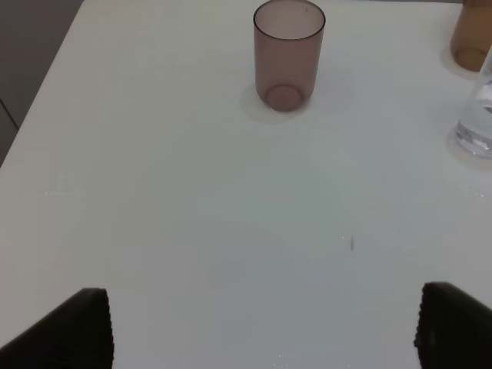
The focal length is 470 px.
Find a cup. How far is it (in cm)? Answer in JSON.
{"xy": [289, 26], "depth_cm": 46.7}
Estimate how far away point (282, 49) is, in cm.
43.0
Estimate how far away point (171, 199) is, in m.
0.42
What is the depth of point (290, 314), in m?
0.35
